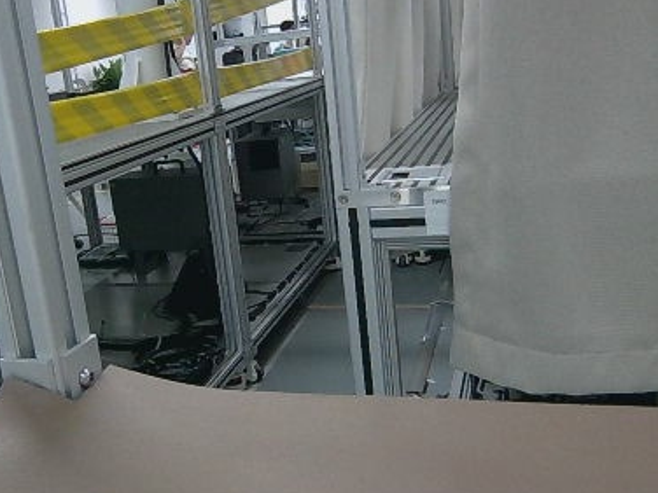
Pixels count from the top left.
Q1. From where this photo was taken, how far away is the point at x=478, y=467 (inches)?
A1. 11.3 in

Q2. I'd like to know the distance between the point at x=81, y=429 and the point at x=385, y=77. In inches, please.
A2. 38.7 in

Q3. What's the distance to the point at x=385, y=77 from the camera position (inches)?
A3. 48.7 in

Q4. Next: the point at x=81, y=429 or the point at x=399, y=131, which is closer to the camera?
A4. the point at x=81, y=429

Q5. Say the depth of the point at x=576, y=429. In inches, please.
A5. 12.2 in

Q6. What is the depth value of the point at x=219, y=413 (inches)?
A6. 13.3 in

